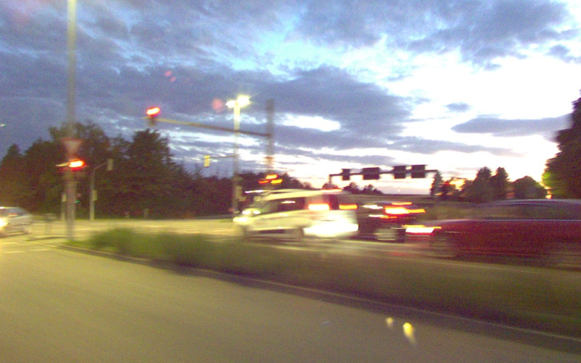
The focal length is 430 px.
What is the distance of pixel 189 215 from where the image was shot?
2590 inches

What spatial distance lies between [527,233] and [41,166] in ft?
233

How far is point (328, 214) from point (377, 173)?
209ft

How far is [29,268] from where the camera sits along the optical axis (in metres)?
9.71

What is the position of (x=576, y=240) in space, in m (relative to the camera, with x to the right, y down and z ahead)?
(5.69, 1.16, 8.72)

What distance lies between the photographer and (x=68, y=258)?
11.6 m

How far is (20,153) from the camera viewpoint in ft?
211

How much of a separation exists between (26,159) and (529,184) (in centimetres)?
7325

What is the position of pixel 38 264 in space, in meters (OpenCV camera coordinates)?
(-6.39, 2.04, 10.65)

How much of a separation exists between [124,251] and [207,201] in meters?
57.7

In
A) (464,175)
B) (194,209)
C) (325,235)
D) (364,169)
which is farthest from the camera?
(364,169)

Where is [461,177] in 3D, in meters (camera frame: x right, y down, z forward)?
(11.34, -0.28, 28.98)

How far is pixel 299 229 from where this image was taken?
14.4m

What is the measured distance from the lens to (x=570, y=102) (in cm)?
3736

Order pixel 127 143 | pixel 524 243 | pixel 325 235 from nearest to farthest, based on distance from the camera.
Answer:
1. pixel 524 243
2. pixel 325 235
3. pixel 127 143

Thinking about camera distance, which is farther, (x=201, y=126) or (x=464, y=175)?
(x=464, y=175)

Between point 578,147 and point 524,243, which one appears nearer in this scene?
point 524,243

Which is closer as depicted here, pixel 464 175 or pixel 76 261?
pixel 76 261

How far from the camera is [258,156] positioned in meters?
27.6

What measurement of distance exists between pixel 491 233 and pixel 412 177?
64.7 m

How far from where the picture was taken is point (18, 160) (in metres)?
63.8

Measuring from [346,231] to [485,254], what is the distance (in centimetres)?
507

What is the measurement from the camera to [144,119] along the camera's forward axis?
21.5 m
